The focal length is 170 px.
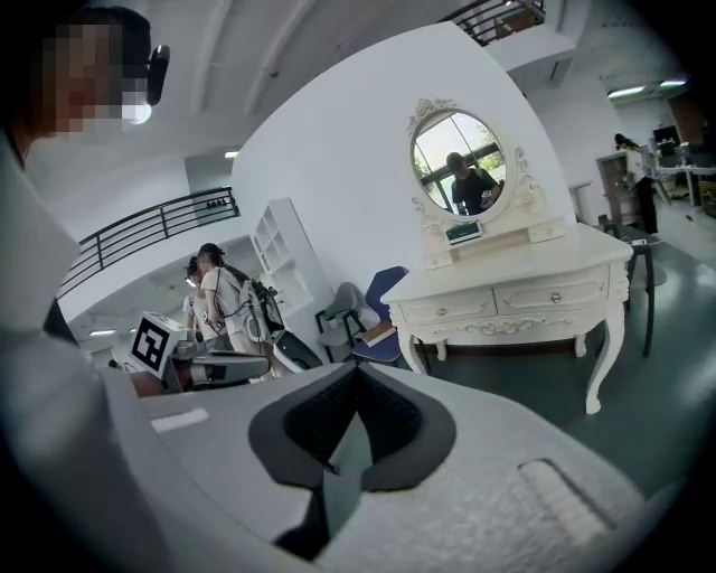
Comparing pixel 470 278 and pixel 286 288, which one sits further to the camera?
pixel 286 288

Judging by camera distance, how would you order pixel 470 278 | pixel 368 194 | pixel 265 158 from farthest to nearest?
pixel 265 158
pixel 368 194
pixel 470 278

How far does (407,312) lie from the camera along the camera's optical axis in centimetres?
71.8

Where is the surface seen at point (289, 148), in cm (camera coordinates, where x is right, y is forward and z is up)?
(-67.1, 127.6, 128.7)

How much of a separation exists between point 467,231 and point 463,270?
0.204 meters

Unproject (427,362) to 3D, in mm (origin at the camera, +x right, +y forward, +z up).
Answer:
(506, 1140, -583)

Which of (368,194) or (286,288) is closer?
(368,194)

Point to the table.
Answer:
(518, 300)

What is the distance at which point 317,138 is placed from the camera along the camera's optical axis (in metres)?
1.057

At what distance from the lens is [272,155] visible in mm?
1465

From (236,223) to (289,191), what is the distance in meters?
1.908

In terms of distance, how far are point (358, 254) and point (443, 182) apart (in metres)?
0.786

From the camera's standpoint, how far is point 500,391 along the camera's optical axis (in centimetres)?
68.9

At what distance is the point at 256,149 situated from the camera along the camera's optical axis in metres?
1.604

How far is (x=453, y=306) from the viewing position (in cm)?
57.5

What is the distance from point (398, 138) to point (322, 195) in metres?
0.754

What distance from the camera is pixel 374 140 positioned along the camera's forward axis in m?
0.832

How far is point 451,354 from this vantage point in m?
1.135
